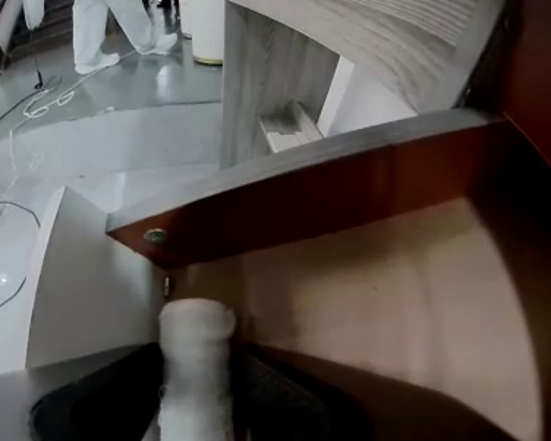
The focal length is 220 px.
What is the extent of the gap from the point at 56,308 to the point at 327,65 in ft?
2.774

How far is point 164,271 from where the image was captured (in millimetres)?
132

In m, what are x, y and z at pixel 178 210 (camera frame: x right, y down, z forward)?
(-0.039, -0.005, 0.084)

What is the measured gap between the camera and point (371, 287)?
10.5 cm

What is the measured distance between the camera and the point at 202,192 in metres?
0.083

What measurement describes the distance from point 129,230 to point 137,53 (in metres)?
1.566

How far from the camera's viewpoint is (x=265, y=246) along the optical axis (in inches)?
4.90

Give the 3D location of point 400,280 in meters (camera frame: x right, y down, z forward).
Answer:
(0.061, 0.027, 0.104)

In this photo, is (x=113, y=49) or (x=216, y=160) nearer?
(x=216, y=160)

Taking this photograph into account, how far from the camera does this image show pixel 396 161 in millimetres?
87

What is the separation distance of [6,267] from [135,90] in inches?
34.32

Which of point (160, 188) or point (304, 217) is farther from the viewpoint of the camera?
point (160, 188)

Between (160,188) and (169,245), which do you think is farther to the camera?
(160,188)

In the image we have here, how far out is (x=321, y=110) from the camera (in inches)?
30.74

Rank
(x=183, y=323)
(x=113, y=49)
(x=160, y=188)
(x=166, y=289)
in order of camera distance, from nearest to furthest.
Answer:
(x=183, y=323), (x=166, y=289), (x=160, y=188), (x=113, y=49)

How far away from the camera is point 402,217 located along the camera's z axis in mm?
119

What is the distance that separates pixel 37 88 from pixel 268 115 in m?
1.280

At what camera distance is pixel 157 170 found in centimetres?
83.1

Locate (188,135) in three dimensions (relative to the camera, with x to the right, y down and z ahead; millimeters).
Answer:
(-320, -337, 784)

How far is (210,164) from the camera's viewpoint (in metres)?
0.921

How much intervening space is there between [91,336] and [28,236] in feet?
3.025

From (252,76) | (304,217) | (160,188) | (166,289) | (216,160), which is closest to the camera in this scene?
(304,217)

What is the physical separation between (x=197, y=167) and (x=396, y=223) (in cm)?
89.9
